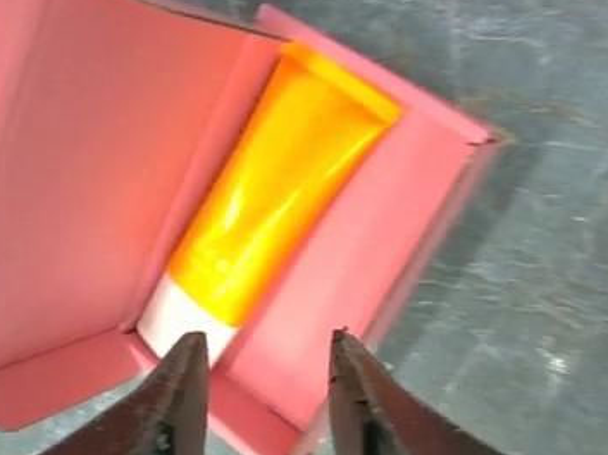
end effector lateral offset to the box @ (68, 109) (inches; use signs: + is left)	2
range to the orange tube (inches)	8
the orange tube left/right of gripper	right
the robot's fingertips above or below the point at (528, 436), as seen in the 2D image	above
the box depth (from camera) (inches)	6
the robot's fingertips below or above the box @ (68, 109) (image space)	below
